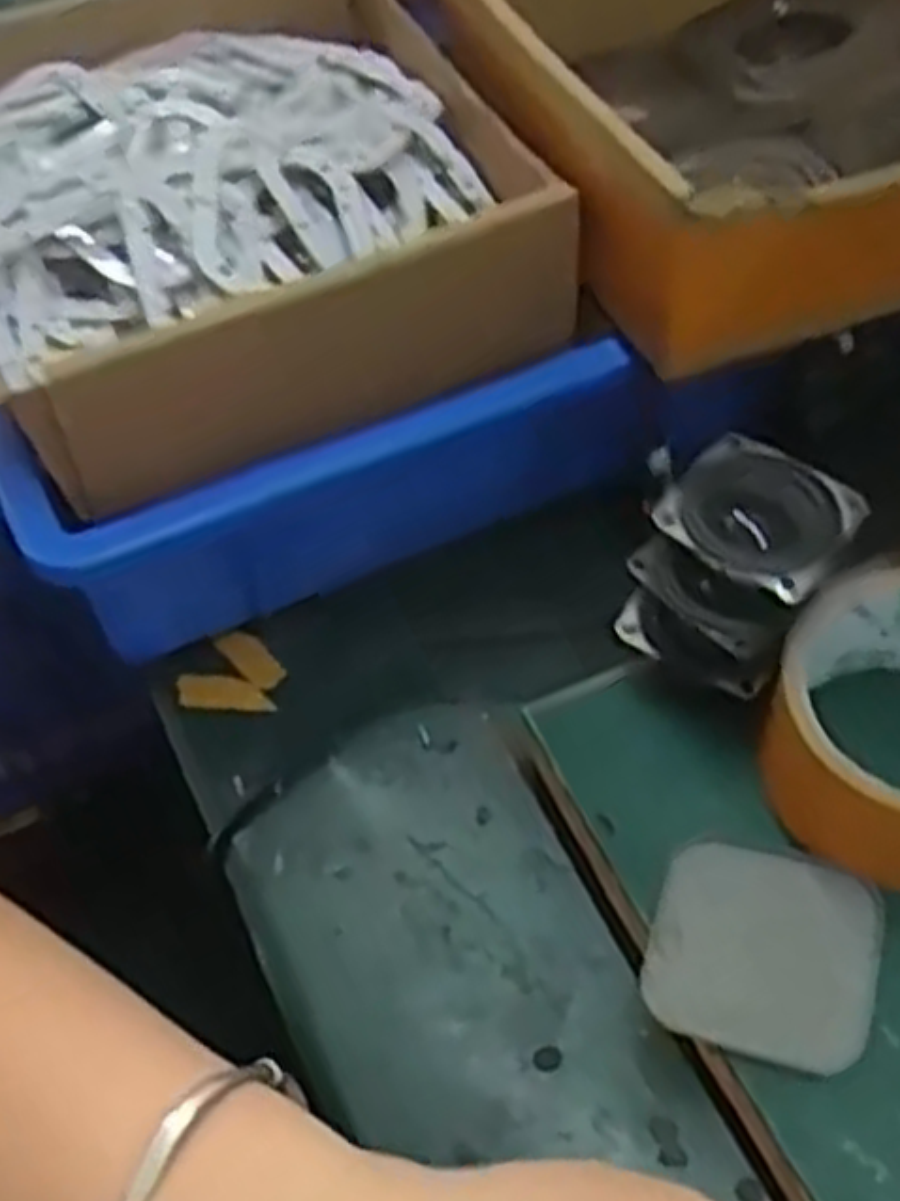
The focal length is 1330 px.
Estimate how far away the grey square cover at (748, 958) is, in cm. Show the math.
Opposite edges: (650, 928), (878, 980)
Actual span: about 7.0 cm
Apparent span = sqrt((878 - 650)^2 + (980 - 928)^2) = 234 px
Depth = focal length * actual span / apparent span = 1330 * 7.0 / 234 = 39.8 cm
